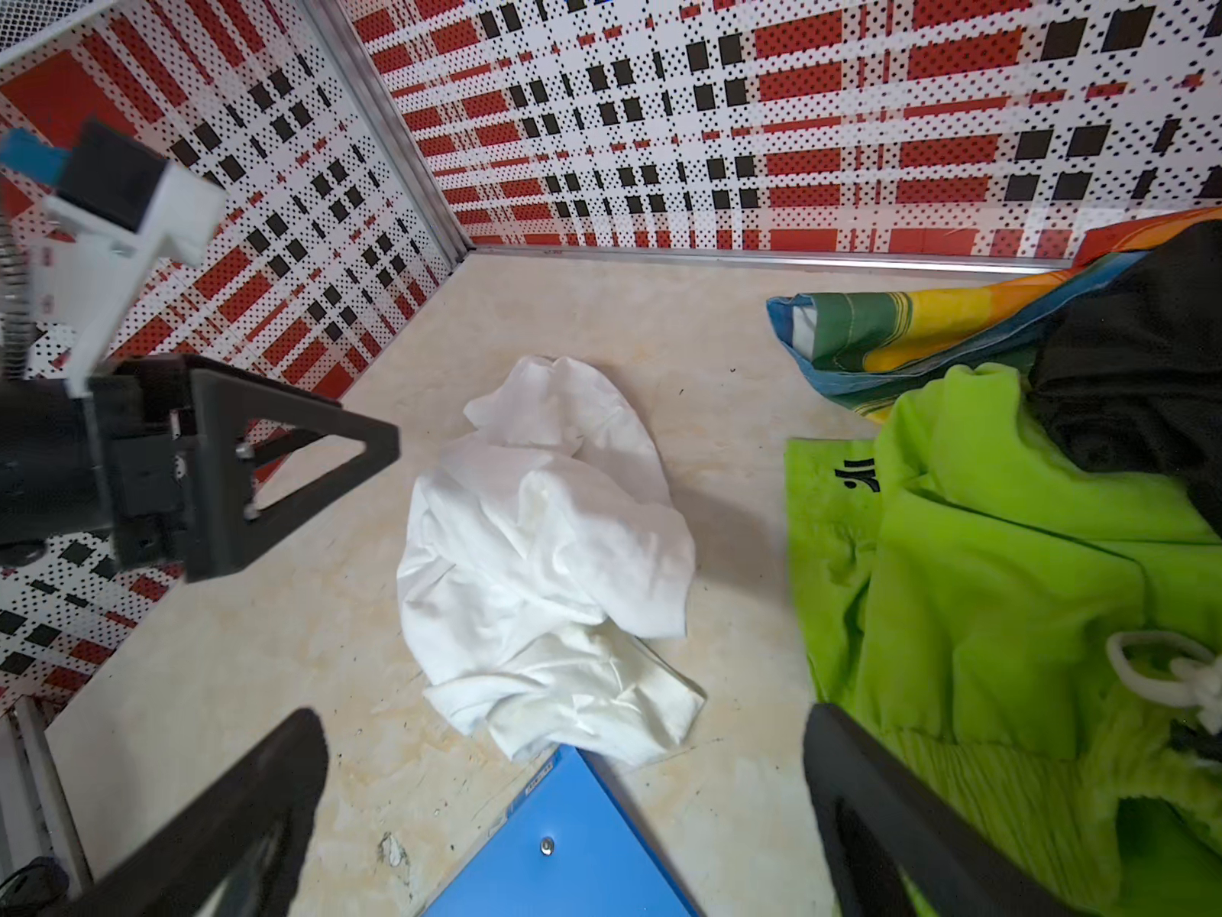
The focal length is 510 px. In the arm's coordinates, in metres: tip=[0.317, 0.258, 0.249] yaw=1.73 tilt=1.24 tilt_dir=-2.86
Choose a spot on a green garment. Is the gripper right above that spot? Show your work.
Green garment: at (966, 581)
Where the gripper would land: (725, 878)
Gap right in the image ~ 0.140 m
Gap up in the image ~ 0.090 m
Image right, in the arm's axes = (cos(yaw), sin(yaw)) = (cos(1.73), sin(1.73)) = (-0.159, 0.987)
Image up, in the arm's axes = (-sin(yaw), cos(yaw)) = (-0.987, -0.159)
Move = gap right * image right + gap up * image up = 0.140 * (-0.159, 0.987) + 0.090 * (-0.987, -0.159) = (-0.111, 0.124) m
New position = tip + move = (0.317, 0.258) + (-0.111, 0.124) = (0.206, 0.382) m
Length of the move = sqrt((-0.111)**2 + 0.124**2) = 0.166 m
Lined up (within 0.02 m)? 0.166 >= 0.02, so no
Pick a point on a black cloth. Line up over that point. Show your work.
Black cloth: at (1165, 364)
Where the gripper would land: (725, 878)
Gap right in the image ~ 0.211 m
Gap up in the image ~ 0.124 m
Image right, in the arm's axes = (cos(yaw), sin(yaw)) = (cos(1.73), sin(1.73)) = (-0.159, 0.987)
Image up, in the arm's axes = (-sin(yaw), cos(yaw)) = (-0.987, -0.159)
Move = gap right * image right + gap up * image up = 0.211 * (-0.159, 0.987) + 0.124 * (-0.987, -0.159) = (-0.156, 0.189) m
New position = tip + move = (0.317, 0.258) + (-0.156, 0.189) = (0.161, 0.447) m
Length of the move = sqrt((-0.156)**2 + 0.189**2) = 0.245 m
Lined up before moving (within 0.02 m)? 0.245 >= 0.02, so no
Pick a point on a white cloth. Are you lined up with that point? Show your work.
White cloth: at (548, 533)
Where the gripper would land: (725, 878)
Gap right in the image ~ -0.056 m
Gap up in the image ~ 0.141 m
Image right, in the arm's axes = (cos(yaw), sin(yaw)) = (cos(1.73), sin(1.73)) = (-0.159, 0.987)
Image up, in the arm's axes = (-sin(yaw), cos(yaw)) = (-0.987, -0.159)
Move = gap right * image right + gap up * image up = -0.056 * (-0.159, 0.987) + 0.141 * (-0.987, -0.159) = (-0.130, -0.078) m
New position = tip + move = (0.317, 0.258) + (-0.130, -0.078) = (0.187, 0.180) m
Length of the move = sqrt((-0.130)**2 + (-0.078)**2) = 0.152 m
Lined up (within 0.02 m)? 0.152 >= 0.02, so no
